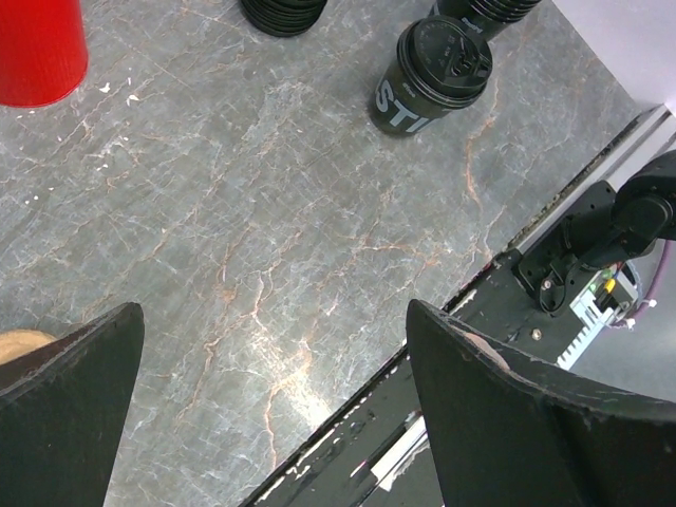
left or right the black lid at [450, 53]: right
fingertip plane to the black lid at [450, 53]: 30.8 centimeters
